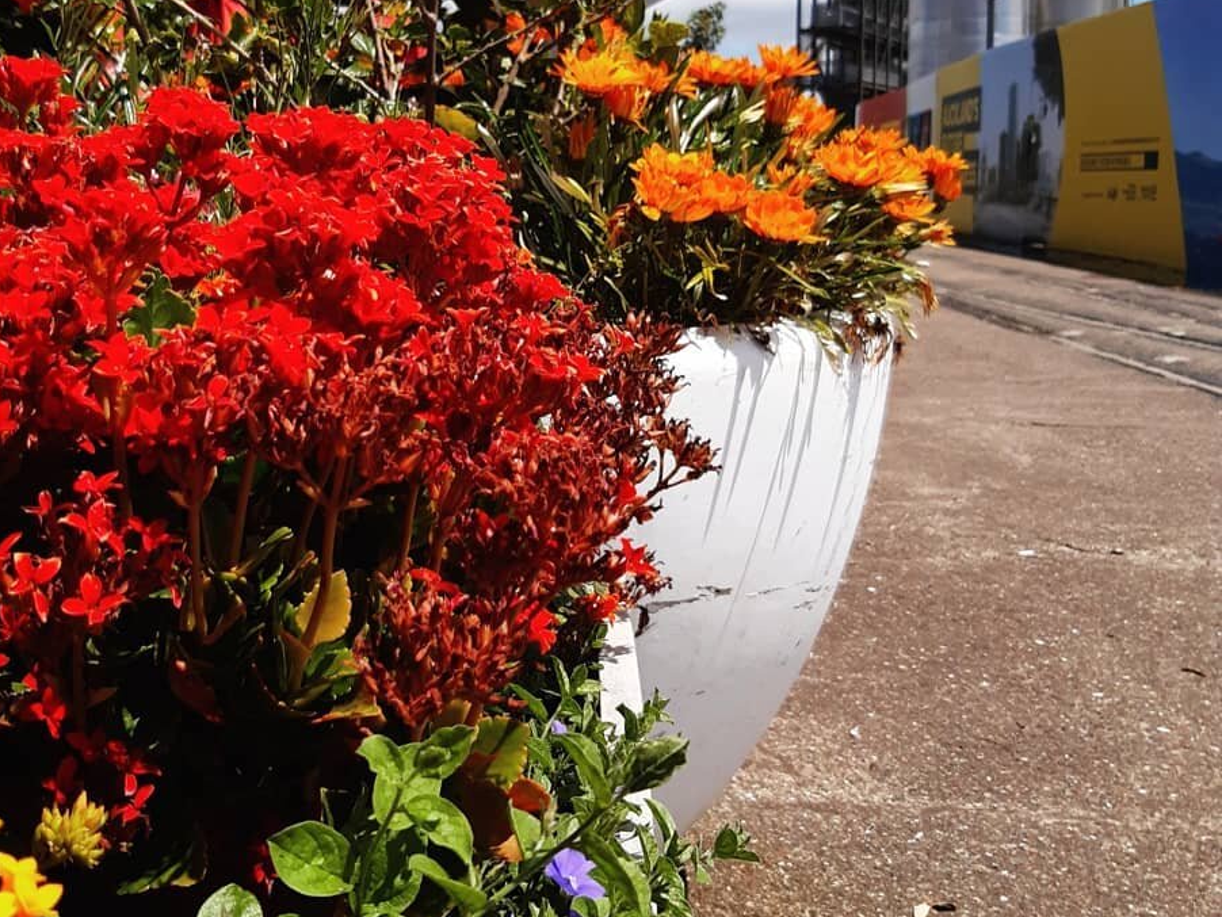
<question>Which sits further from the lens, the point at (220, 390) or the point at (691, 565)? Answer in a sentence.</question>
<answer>Of the point at (691, 565) and the point at (220, 390), the more remote from the camera is the point at (691, 565).</answer>
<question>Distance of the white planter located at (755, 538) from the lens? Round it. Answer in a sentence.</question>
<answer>The white planter located at (755, 538) appears at a camera distance of 2.8m.</answer>
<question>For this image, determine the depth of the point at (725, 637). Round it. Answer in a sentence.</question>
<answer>In this image, the depth of the point at (725, 637) is roughly 2.8m.</answer>
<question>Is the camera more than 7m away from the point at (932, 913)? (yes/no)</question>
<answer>no</answer>
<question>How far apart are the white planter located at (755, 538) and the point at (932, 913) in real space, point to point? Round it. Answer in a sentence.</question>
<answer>From the white planter located at (755, 538) to the point at (932, 913) it is 0.8m.</answer>
